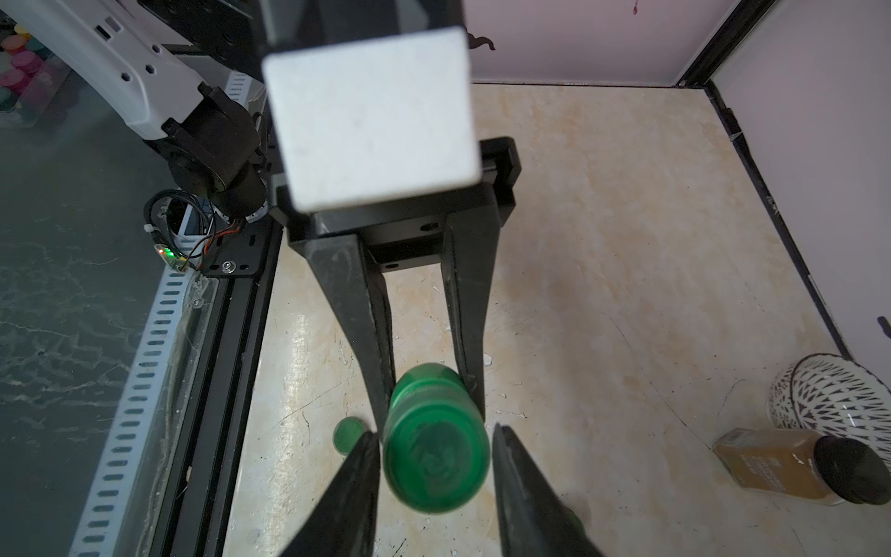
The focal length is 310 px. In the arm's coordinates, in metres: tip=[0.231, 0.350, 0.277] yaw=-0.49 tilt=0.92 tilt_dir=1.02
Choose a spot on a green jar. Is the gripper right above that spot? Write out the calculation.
Green jar: at (434, 430)
Going straight down, the gripper lands at: (436, 446)
Error right in the picture: about -0.001 m
Error up in the picture: about 0.004 m
Picture right, in the arm's axes = (cos(yaw), sin(yaw)) = (cos(-0.49), sin(-0.49)) = (0.882, -0.471)
Picture up, in the arm's axes = (-sin(yaw), cos(yaw)) = (0.471, 0.882)
Move = error right * picture right + error up * picture up = -0.001 * (0.882, -0.471) + 0.004 * (0.471, 0.882) = (0.001, 0.004) m
Goal = tip + move = (0.231, 0.350) + (0.001, 0.004) = (0.232, 0.354) m
Distance to move = sqrt(0.001^2 + 0.004^2) = 0.004 m
Lined up (within 0.02 m)? 0.004 < 0.02, so yes
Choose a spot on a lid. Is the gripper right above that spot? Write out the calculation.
Lid: at (351, 428)
Going straight down, the gripper lands at: (436, 446)
Error right in the picture: about -0.067 m
Error up in the picture: about 0.007 m
Picture right, in the arm's axes = (cos(yaw), sin(yaw)) = (cos(-0.49), sin(-0.49)) = (0.882, -0.471)
Picture up, in the arm's axes = (-sin(yaw), cos(yaw)) = (0.471, 0.882)
Move = error right * picture right + error up * picture up = -0.067 * (0.882, -0.471) + 0.007 * (0.471, 0.882) = (-0.056, 0.038) m
Goal = tip + move = (0.231, 0.350) + (-0.056, 0.038) = (0.175, 0.388) m
Distance to move = sqrt((-0.056)^2 + 0.038^2) = 0.068 m
Lined up (within 0.02 m)? 0.068 >= 0.02, so no
